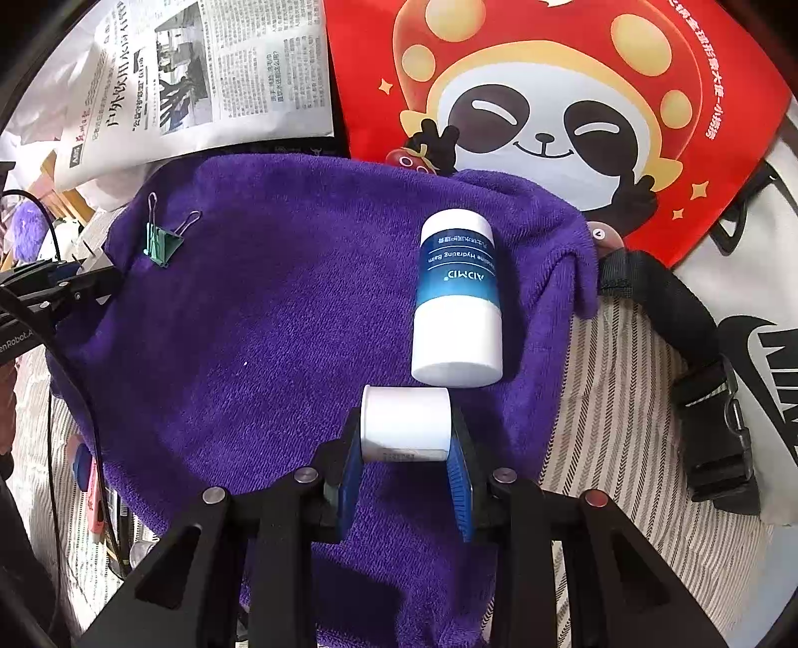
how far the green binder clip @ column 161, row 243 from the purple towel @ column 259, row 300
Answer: 10.8 cm
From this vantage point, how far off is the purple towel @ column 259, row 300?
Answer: 15.1 cm
